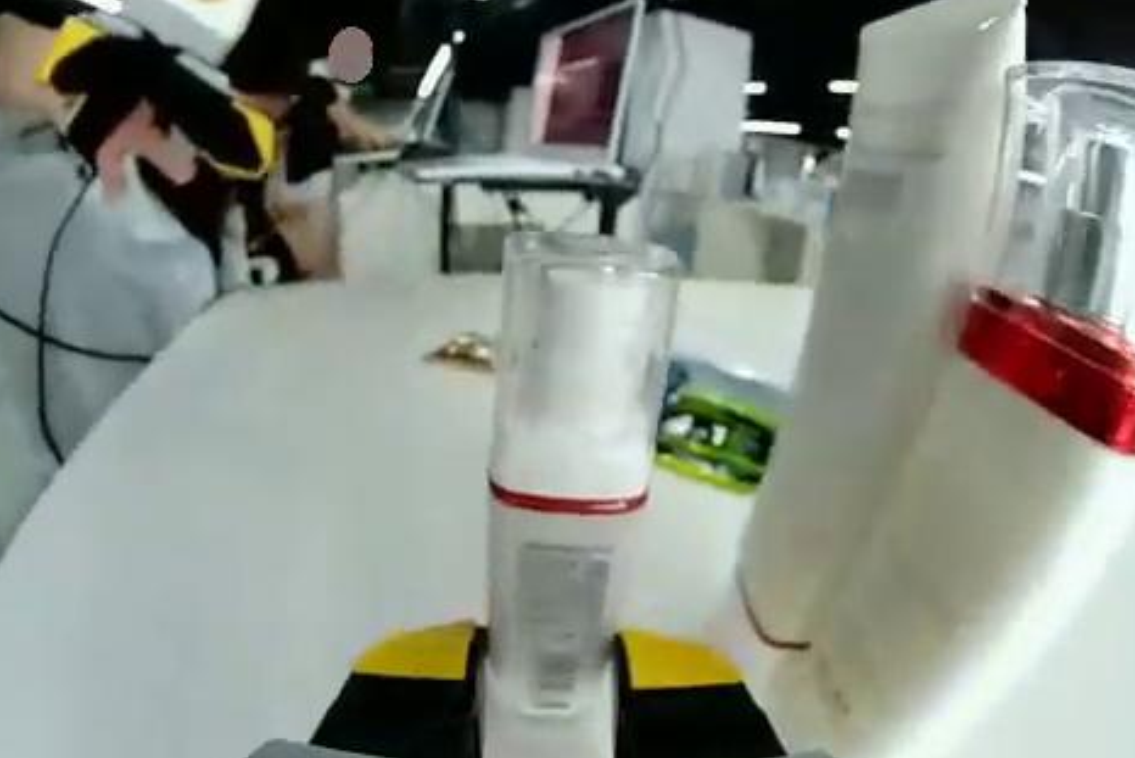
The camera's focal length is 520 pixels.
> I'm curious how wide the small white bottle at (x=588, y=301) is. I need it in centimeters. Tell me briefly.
Probably around 2.7 cm.
